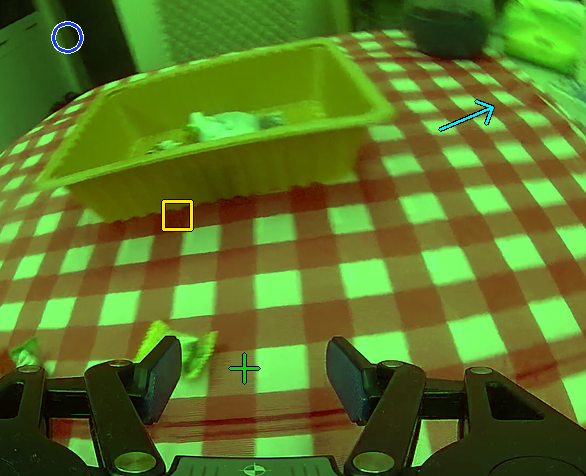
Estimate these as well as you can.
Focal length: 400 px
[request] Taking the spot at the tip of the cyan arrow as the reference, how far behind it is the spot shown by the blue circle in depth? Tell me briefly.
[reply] 2.211m behind.
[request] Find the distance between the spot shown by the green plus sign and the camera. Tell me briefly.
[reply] I'd estimate 0.215m.
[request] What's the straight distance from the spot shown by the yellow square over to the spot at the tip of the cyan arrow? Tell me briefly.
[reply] 0.342m or so.
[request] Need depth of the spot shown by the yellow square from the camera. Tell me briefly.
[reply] Around 0.322m.
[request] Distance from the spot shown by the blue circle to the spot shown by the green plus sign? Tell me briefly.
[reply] My estimate is 3.410m.
